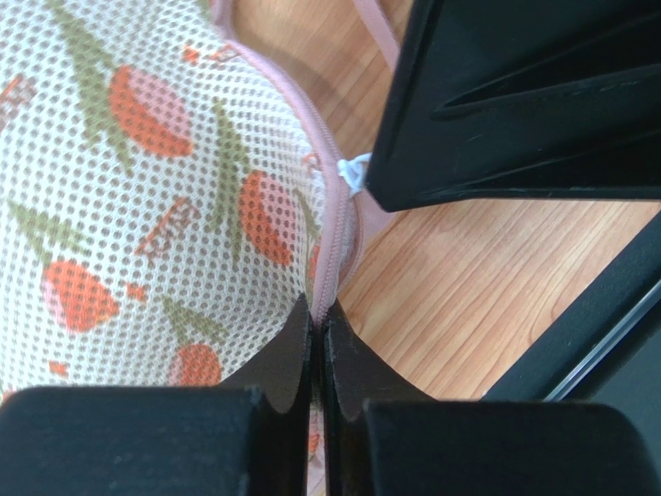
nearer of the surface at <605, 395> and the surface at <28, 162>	the surface at <28, 162>
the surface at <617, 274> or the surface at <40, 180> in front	the surface at <40, 180>
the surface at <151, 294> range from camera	13.5 cm
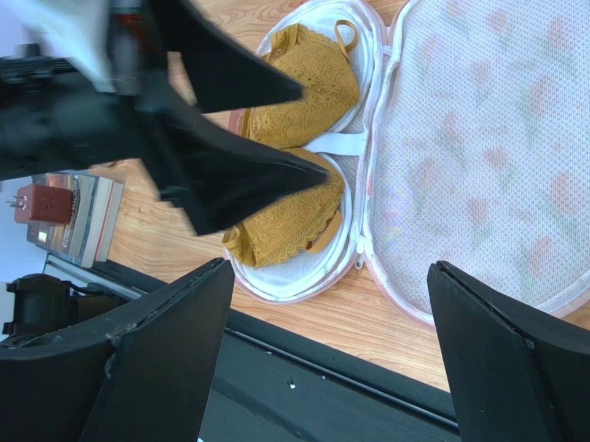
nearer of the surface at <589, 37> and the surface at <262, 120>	the surface at <589, 37>
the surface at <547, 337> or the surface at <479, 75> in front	the surface at <547, 337>
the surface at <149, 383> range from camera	8.6 cm
